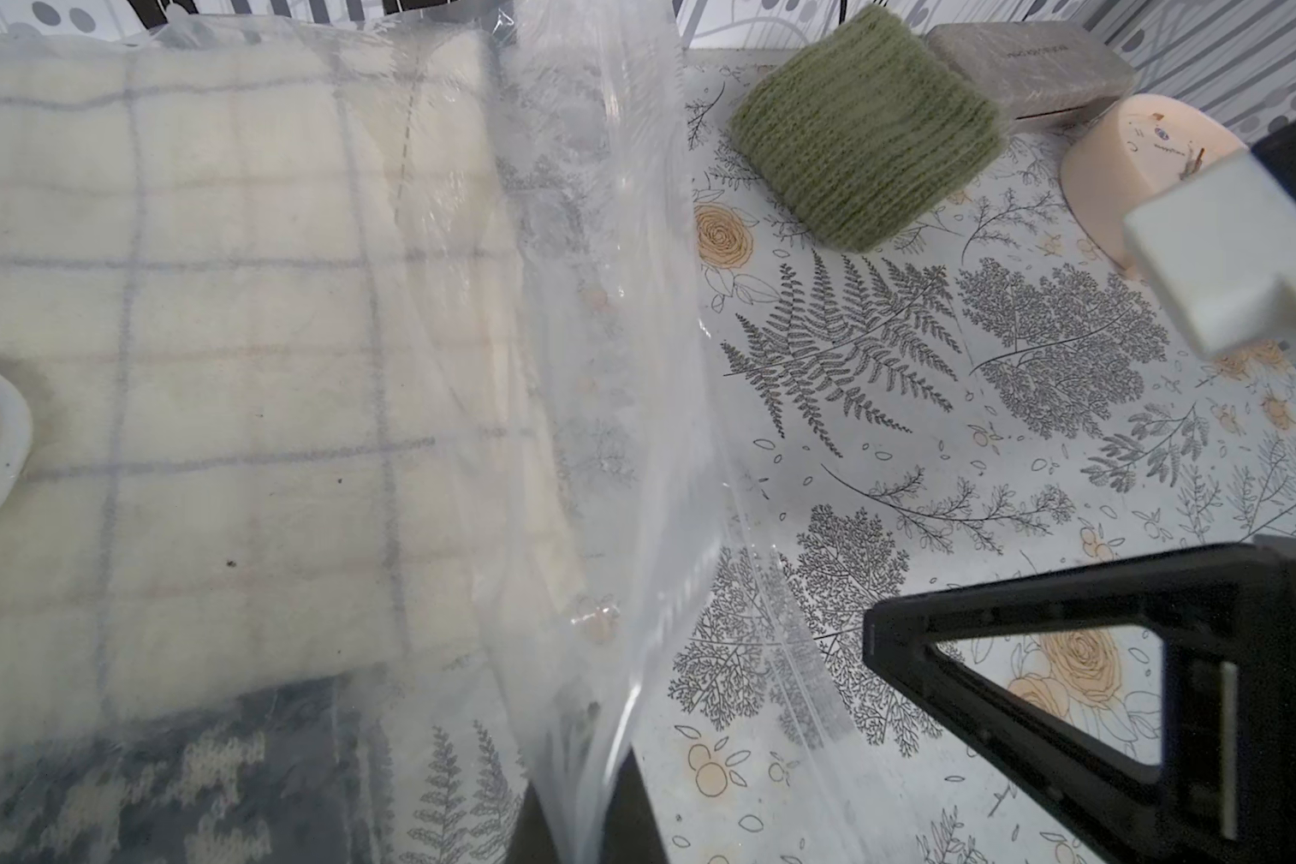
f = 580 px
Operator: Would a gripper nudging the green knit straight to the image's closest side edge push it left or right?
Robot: right
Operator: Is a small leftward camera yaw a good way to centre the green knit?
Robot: no
